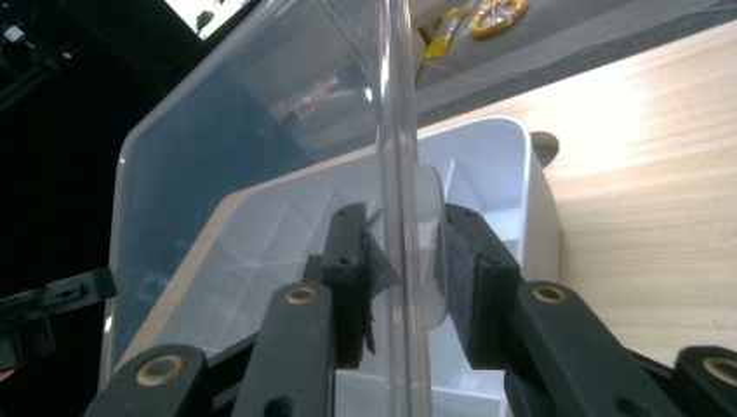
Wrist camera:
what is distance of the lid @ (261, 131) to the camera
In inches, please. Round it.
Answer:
9 inches
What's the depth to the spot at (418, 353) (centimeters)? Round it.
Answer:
9 centimeters
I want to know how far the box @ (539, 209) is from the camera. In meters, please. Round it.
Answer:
0.21 meters
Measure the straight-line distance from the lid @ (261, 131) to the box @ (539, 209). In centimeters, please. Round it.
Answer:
17 centimeters
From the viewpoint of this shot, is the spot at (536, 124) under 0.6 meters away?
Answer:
yep
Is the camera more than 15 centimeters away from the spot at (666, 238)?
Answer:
yep
